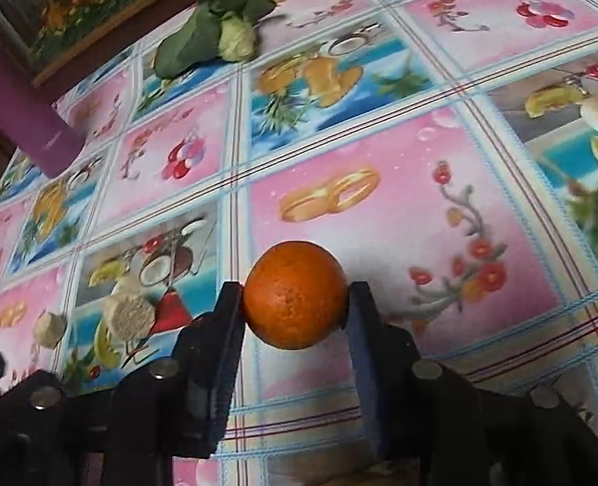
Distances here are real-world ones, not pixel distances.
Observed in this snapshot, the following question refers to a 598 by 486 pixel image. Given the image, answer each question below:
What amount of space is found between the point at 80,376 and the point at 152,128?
23.3 cm

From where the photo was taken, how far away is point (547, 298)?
0.127 m

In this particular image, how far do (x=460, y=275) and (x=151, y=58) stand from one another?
0.433 m

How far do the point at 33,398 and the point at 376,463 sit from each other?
0.357ft

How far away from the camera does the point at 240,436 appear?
149 mm

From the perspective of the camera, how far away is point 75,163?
0.386 metres

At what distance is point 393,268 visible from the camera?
0.538 ft

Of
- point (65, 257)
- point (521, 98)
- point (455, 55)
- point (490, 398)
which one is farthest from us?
point (65, 257)

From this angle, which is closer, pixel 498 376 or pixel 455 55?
pixel 498 376

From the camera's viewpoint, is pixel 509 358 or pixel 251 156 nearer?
pixel 509 358

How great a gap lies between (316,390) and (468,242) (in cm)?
8.5

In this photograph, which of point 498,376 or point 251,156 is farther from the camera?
point 251,156

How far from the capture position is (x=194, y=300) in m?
0.200

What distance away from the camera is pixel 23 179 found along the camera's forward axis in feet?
1.459

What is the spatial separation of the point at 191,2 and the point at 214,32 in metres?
0.897

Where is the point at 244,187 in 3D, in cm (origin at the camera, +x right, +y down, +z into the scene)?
(-3.2, -3.2, 23.3)

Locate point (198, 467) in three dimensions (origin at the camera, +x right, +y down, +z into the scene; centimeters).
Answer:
(-4.2, 9.7, 14.7)

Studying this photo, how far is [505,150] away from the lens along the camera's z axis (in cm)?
16.9

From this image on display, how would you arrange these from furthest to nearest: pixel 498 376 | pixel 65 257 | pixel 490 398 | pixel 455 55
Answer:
1. pixel 65 257
2. pixel 455 55
3. pixel 498 376
4. pixel 490 398

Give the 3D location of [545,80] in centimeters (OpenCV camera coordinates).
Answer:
(13.9, -8.6, 17.7)

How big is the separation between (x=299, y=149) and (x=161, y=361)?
6.73 inches

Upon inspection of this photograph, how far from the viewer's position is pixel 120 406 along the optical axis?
6.8cm

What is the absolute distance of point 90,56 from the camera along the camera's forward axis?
1091mm
